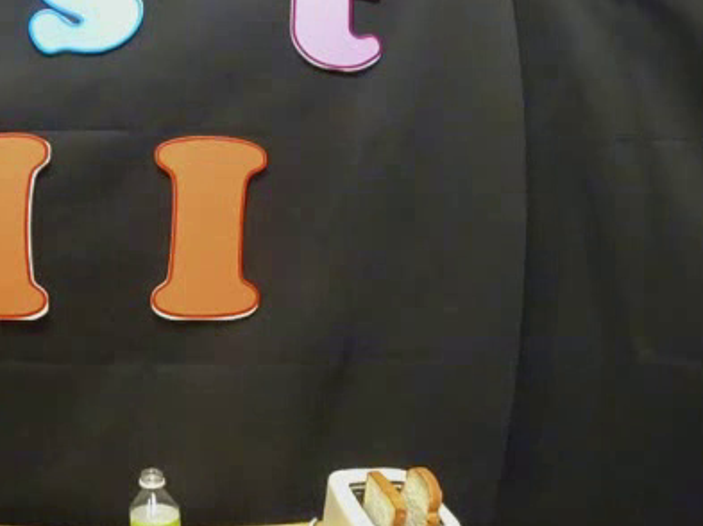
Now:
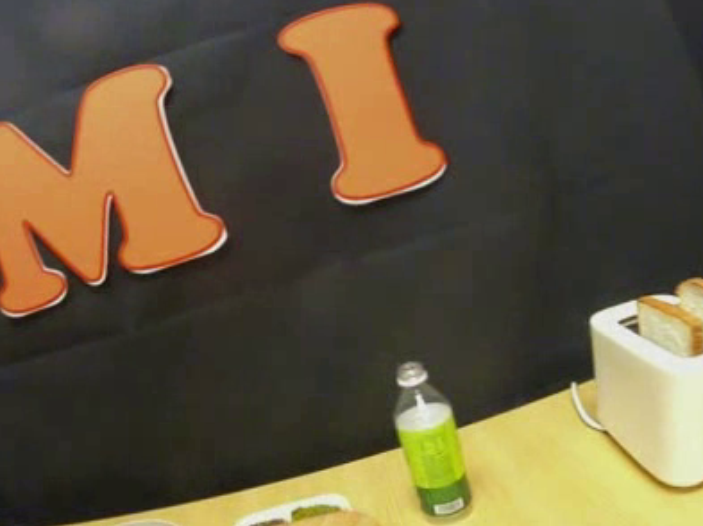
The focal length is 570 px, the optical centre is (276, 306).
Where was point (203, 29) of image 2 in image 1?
[98, 118]
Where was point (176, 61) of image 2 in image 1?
[63, 141]
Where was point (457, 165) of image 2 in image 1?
[267, 308]
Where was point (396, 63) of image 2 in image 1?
[247, 203]
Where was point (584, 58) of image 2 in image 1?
[428, 233]
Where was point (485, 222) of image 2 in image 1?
[275, 357]
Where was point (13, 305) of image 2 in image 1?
out of view
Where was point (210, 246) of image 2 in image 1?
[30, 313]
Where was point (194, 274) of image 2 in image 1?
[11, 332]
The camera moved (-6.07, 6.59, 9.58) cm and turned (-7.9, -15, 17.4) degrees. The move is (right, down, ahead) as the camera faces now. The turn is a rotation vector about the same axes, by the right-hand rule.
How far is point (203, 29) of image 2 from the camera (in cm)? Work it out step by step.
In image 1: (98, 118)
Lens distortion: too large to triangulate
Depth ≈ 69.3 cm
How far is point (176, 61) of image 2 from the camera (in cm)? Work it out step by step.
In image 1: (63, 141)
Lens distortion: too large to triangulate
Depth ≈ 70.5 cm
